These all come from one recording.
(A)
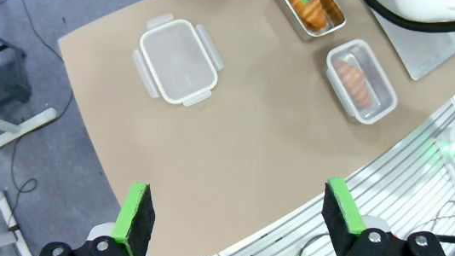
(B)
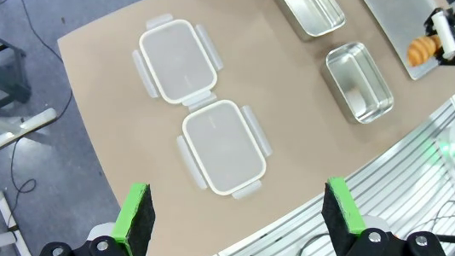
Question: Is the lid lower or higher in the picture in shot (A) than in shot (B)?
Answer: higher

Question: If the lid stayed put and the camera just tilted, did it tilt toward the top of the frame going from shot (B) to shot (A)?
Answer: no

